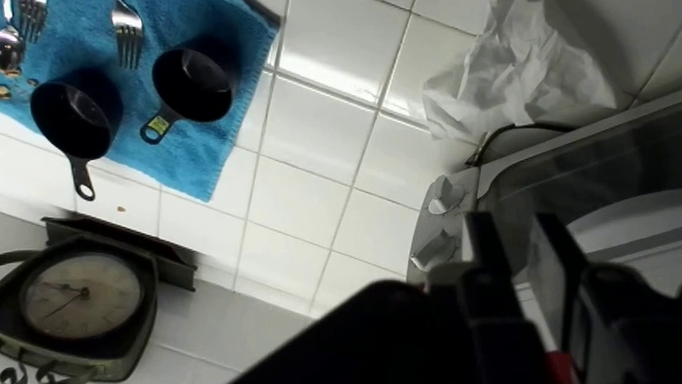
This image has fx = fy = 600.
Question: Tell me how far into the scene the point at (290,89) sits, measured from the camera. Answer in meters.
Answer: 0.63

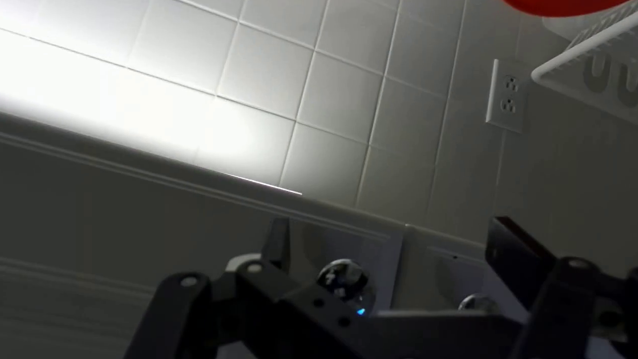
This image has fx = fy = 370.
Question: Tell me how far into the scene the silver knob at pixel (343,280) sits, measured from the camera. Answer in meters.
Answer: 0.18

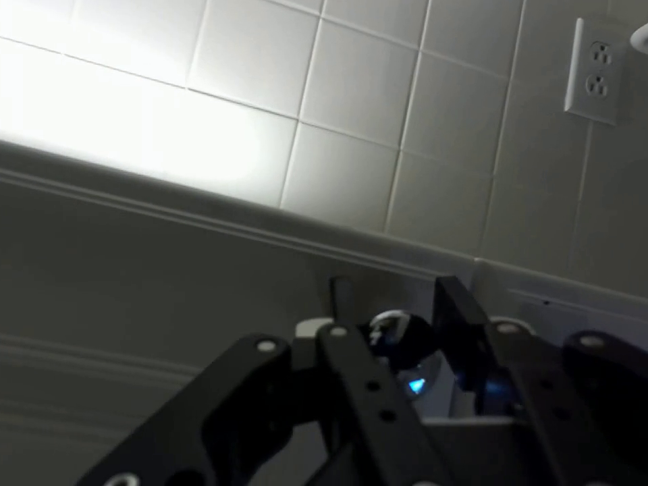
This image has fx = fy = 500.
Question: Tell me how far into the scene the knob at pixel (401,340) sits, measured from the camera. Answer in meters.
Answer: 0.17

